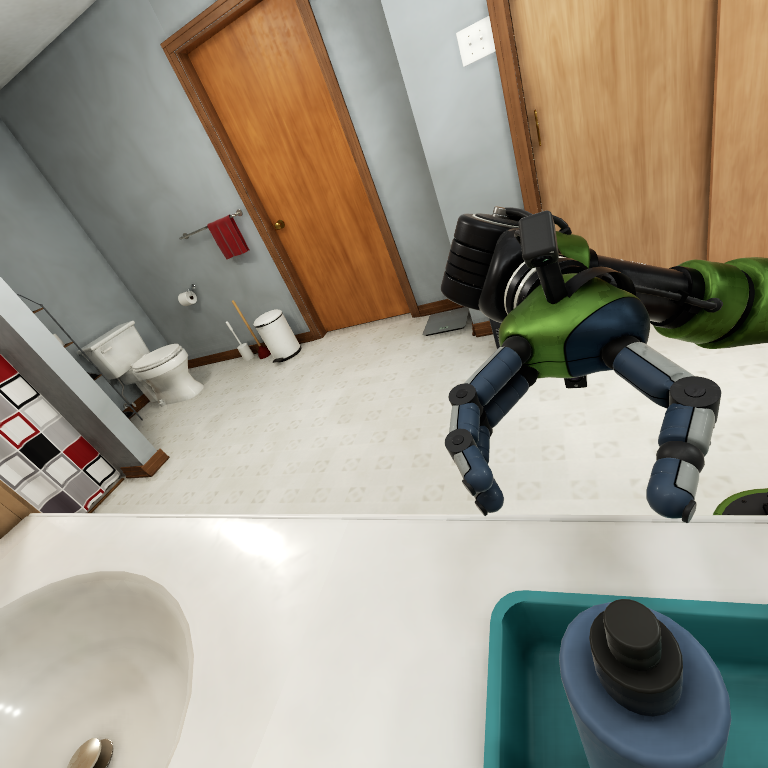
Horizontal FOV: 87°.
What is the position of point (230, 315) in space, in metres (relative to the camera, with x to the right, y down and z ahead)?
(-1.370, -0.611, 3.568)

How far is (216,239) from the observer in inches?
119.17

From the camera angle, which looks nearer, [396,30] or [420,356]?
[396,30]

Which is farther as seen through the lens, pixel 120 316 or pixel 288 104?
pixel 120 316

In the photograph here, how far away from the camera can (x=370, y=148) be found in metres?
2.452

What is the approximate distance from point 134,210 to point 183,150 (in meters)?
0.756

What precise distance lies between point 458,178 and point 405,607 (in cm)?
207.7

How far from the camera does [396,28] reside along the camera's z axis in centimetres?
170.9

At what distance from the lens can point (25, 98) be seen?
2868 millimetres

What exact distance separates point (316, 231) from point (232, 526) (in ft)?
9.180

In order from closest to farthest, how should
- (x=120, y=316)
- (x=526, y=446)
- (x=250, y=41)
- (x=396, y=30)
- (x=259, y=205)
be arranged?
(x=526, y=446)
(x=396, y=30)
(x=250, y=41)
(x=259, y=205)
(x=120, y=316)

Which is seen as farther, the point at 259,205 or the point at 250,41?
the point at 259,205

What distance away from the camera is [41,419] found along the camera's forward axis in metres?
2.277

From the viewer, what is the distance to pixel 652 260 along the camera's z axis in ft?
6.635

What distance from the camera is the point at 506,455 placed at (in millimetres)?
1606

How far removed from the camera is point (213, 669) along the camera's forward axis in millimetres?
356

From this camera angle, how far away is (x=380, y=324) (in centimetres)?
320.5

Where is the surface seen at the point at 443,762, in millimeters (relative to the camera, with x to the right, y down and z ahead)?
(37, 234, 247)

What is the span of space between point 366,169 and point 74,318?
267.6cm

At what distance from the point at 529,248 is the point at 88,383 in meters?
2.741

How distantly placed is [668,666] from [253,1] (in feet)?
10.277

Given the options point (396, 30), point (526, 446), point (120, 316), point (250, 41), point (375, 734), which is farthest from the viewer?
point (120, 316)

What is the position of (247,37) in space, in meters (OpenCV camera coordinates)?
(-0.802, -2.036, 2.350)
